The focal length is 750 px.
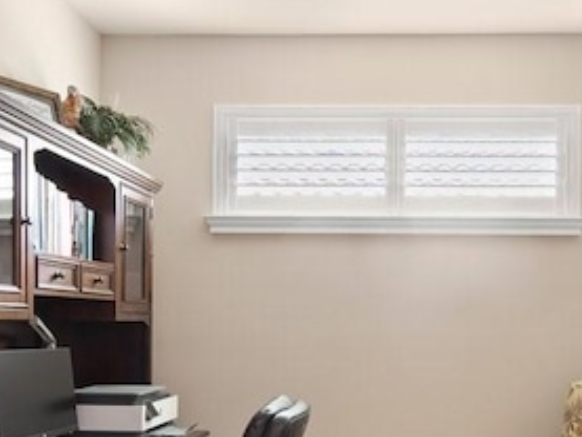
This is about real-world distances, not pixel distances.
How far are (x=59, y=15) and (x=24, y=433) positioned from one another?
198 cm

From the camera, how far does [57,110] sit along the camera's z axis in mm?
3338

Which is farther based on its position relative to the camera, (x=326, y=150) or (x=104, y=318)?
(x=326, y=150)

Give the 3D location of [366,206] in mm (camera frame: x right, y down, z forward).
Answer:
(404, -53, 3948)

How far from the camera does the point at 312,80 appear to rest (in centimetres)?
408

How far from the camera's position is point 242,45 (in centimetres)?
415

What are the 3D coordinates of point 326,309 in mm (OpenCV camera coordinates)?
(192, 479, 3884)

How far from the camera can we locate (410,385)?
12.4ft

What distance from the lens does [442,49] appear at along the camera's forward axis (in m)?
3.98

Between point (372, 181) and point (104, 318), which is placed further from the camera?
point (372, 181)

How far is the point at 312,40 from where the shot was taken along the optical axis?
13.5 feet

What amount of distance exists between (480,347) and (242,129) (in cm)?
169

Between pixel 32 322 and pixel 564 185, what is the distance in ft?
8.52

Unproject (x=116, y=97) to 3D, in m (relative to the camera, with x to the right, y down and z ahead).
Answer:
(-0.89, -0.61, 4.18)

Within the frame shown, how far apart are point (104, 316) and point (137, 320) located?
28 centimetres

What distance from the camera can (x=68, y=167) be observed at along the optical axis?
330 cm

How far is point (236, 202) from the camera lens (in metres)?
4.06

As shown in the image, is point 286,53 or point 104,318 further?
point 286,53

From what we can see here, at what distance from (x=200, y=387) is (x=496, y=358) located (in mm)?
1550

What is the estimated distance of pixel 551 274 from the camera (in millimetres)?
3731

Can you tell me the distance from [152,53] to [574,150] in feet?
7.45
